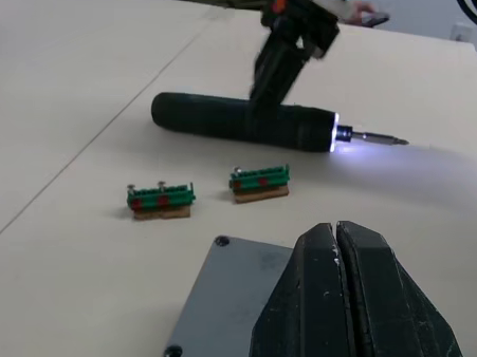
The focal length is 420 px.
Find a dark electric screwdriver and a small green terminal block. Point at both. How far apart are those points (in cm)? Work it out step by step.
Dark electric screwdriver: pixel (305, 129), depth ≈ 37.9 cm
Small green terminal block: pixel (165, 201), depth ≈ 31.6 cm
Difference across the image ≈ 12.5 cm
Depth difference = 37.9 - 31.6 = 6.3 cm
Straight-line distance = √(difference across the image² + depth difference²) = √(12.5² + 6.3²) = 14.0 cm
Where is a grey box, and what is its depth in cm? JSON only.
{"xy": [205, 356], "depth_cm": 17.8}
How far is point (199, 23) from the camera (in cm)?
63.0
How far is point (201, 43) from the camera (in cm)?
56.8
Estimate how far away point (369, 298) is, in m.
0.07
